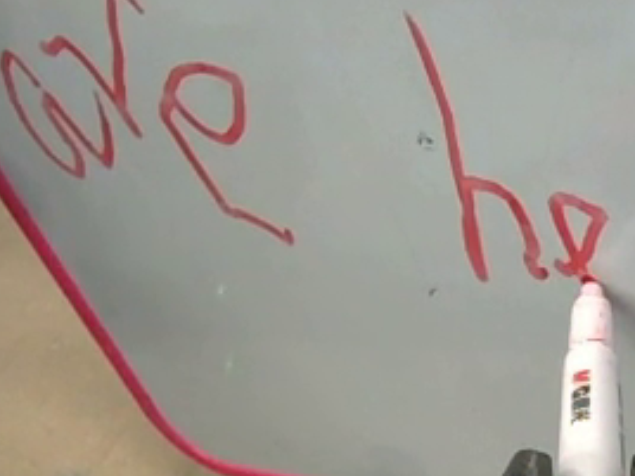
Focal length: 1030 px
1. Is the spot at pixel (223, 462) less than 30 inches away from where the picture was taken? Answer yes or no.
yes
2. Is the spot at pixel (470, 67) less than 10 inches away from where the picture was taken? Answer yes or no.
yes
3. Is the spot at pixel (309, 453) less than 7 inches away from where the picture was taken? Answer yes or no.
no
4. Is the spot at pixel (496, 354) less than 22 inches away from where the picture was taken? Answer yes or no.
yes
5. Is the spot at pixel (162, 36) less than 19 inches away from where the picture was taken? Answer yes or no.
yes
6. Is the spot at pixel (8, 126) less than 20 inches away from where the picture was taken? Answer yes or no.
yes
